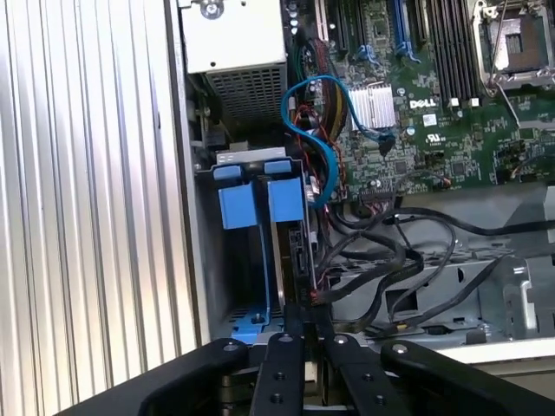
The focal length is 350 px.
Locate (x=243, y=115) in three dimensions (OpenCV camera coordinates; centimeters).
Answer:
(-3.0, -8.6, 30.4)

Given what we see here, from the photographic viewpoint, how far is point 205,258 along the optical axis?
0.22 m

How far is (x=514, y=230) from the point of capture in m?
0.29

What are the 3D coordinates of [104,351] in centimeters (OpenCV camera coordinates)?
(-18.6, 15.0, 36.7)

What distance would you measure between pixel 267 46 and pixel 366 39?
0.635 ft

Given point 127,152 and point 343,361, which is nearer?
point 343,361

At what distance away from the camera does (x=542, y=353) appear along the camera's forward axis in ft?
0.65

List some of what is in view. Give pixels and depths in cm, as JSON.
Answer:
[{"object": "disk", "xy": [294, 247], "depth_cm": 22.2}]

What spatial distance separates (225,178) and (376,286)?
14.7 cm

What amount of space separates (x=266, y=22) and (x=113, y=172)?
0.829 ft

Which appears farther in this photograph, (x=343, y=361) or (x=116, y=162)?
(x=116, y=162)

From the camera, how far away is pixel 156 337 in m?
0.37

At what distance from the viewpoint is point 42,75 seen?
1.269ft

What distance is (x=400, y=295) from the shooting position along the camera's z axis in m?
0.27

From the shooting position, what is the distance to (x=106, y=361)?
1.205ft

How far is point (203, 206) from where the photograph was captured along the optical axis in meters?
0.23

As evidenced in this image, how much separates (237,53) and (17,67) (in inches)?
13.00

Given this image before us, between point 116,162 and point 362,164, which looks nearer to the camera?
point 362,164
